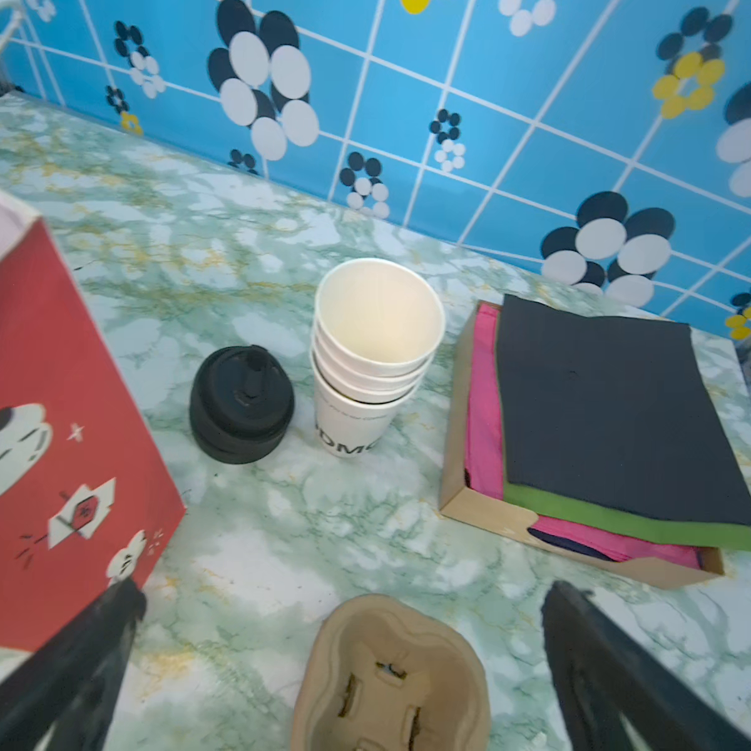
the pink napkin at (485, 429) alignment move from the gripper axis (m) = right: 0.13, down: 0.13
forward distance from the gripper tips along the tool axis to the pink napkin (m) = 0.24
